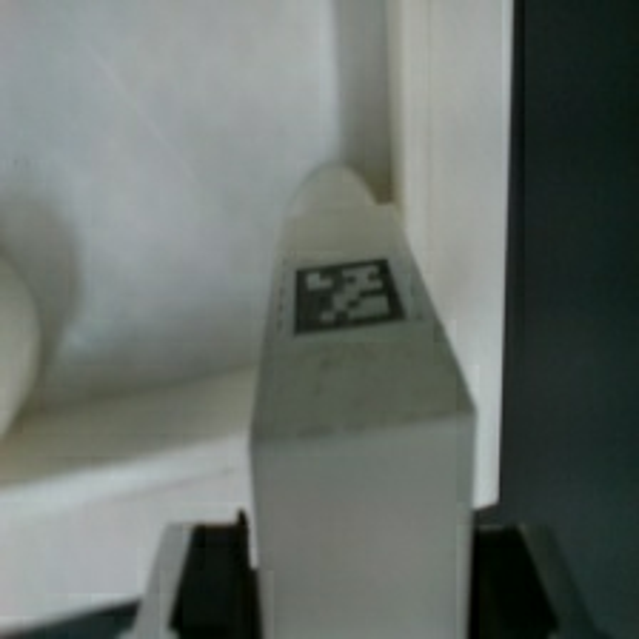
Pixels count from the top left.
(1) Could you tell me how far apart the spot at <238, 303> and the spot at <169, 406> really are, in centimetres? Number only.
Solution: 2.9
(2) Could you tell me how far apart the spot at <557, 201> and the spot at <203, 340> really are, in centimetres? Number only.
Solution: 12.2
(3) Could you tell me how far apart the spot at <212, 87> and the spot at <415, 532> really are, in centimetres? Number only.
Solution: 10.5
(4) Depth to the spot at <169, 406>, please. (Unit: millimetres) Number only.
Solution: 148
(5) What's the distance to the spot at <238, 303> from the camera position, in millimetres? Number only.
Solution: 151
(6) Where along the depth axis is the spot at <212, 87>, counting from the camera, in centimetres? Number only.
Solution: 13.7
